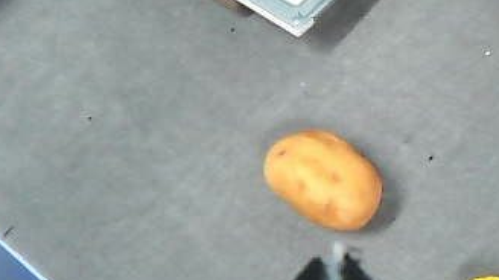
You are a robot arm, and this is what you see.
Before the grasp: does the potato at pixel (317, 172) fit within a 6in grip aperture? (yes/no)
yes

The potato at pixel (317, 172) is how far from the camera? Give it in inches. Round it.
The range from the camera to the potato at pixel (317, 172) is 19in.

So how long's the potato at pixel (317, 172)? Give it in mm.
Based on the photo, the length of the potato at pixel (317, 172) is estimated at 88mm.

